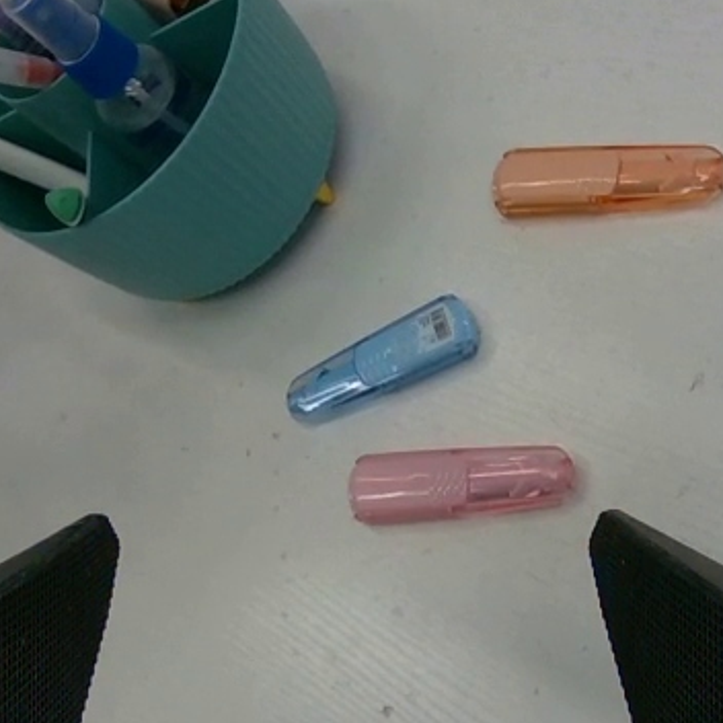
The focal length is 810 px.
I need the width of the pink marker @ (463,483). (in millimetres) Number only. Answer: 25
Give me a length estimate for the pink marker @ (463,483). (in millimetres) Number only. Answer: 86
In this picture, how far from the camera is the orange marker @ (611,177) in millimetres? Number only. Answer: 296
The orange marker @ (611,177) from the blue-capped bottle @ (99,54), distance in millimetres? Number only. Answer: 183
